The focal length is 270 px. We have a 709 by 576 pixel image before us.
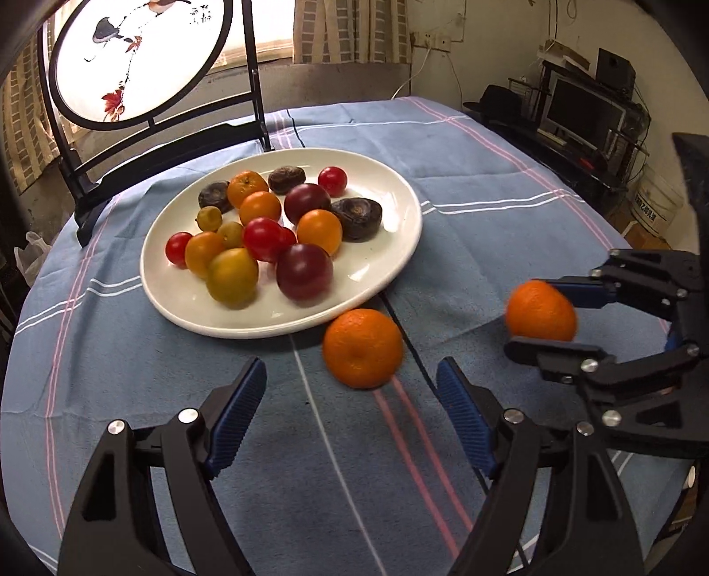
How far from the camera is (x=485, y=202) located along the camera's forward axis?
28.4 centimetres

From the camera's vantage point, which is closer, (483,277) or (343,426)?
(343,426)

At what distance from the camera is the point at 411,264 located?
0.709 feet

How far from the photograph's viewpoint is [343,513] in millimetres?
108

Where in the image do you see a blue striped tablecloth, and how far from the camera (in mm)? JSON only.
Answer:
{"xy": [488, 200], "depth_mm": 288}

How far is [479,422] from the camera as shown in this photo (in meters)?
0.072

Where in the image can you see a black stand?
(142,58)

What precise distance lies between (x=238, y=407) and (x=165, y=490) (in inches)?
4.47

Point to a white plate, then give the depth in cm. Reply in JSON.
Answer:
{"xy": [390, 275], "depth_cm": 16.6}

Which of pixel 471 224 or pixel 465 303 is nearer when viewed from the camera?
pixel 465 303

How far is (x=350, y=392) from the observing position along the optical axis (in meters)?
0.155

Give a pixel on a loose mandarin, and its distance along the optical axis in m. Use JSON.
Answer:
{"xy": [362, 348], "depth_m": 0.136}

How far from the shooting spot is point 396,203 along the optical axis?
240mm

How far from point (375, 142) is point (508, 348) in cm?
38.1

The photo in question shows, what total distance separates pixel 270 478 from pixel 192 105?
3.795 feet

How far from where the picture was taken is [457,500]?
109mm

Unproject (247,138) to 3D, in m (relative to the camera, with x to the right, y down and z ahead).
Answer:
(-0.161, -0.240, 0.356)

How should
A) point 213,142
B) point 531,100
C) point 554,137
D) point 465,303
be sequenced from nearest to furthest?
point 465,303 → point 213,142 → point 554,137 → point 531,100

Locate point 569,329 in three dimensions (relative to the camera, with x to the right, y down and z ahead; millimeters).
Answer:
(111, 20, 105)

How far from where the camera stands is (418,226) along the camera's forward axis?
0.196 metres

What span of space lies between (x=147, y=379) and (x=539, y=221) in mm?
418

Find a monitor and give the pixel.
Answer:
[585,115]
